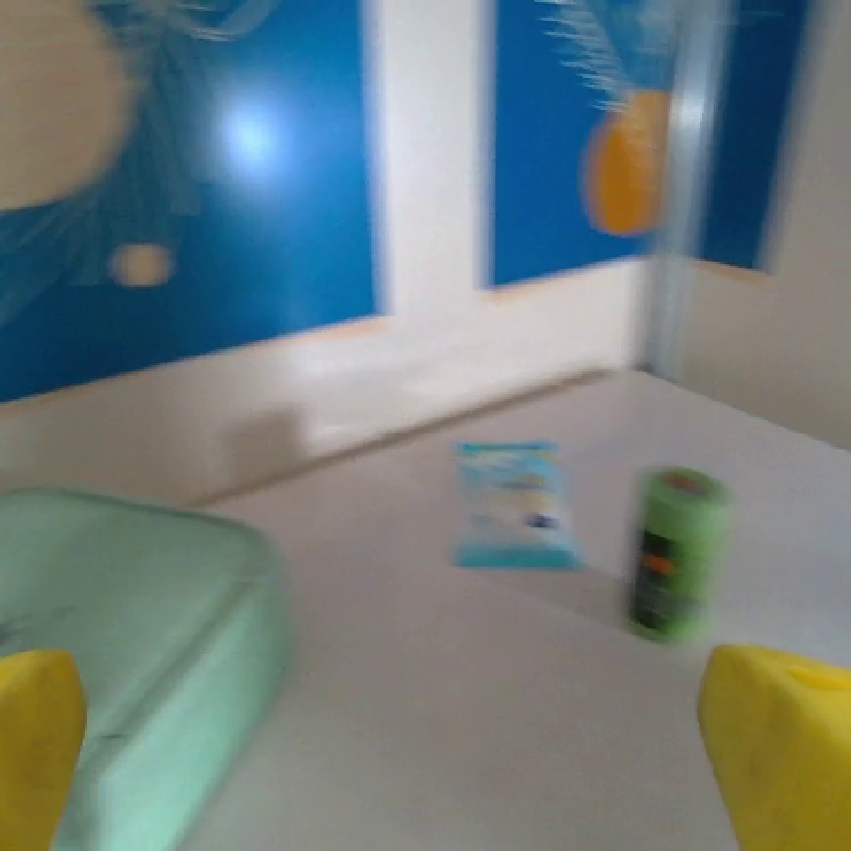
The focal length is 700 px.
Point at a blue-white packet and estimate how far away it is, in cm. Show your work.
Position in the image: (516, 527)
Endpoints: (467, 505), (566, 505)
Size in pixels = 566 - 467 = 99 px
True size ≈ 8.3 cm
Distance = focal length * true size / size in pixels = 700 * 8.3 / 99 = 58.7 cm
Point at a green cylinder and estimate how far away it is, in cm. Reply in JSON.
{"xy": [687, 509], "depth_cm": 40.8}
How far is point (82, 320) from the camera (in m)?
0.558
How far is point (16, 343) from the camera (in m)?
0.539
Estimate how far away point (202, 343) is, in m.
0.618
